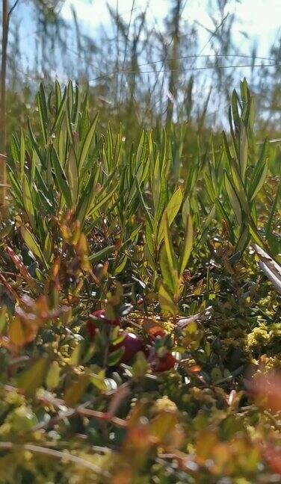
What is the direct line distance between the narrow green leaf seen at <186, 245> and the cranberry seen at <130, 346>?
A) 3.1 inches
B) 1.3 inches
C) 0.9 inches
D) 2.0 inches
D
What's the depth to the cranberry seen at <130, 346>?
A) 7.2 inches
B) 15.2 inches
B
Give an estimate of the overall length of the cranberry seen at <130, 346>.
0.5 inches.
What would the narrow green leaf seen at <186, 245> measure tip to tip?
1.1 inches.
